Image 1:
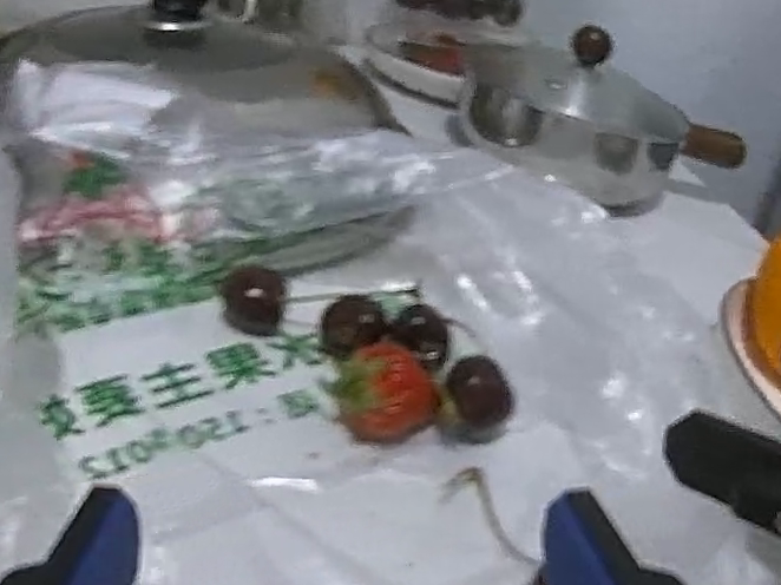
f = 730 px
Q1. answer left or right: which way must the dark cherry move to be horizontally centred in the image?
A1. right

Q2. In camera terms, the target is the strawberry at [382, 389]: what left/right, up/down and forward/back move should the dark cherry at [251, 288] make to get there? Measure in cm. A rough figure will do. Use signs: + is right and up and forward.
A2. [+5, -4, -4]

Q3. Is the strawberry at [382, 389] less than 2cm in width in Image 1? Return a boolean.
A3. False

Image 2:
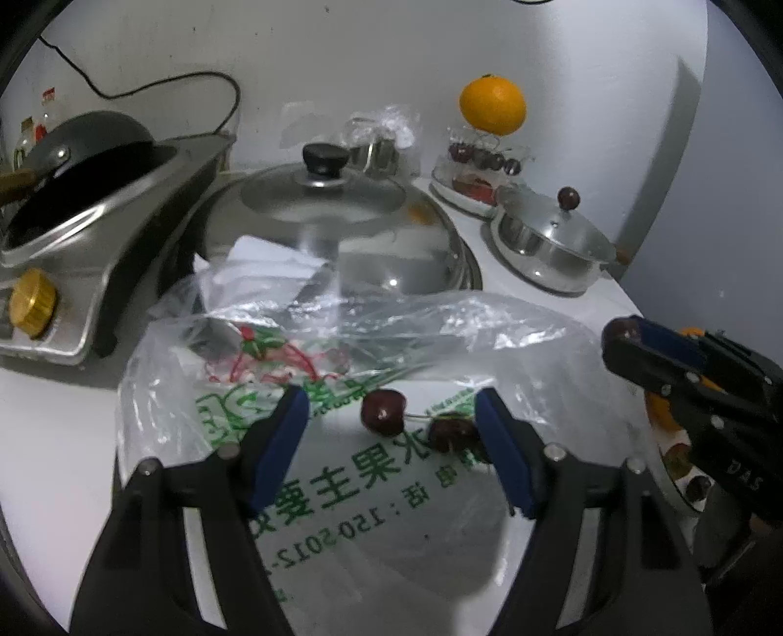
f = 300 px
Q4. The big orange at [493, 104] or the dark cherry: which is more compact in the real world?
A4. dark cherry

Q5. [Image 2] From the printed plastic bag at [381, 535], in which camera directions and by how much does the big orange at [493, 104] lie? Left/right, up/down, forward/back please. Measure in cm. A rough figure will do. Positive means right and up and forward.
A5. [+14, +39, +18]

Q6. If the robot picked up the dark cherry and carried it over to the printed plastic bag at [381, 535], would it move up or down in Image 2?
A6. down

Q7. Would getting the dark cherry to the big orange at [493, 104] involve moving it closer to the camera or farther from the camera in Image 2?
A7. farther

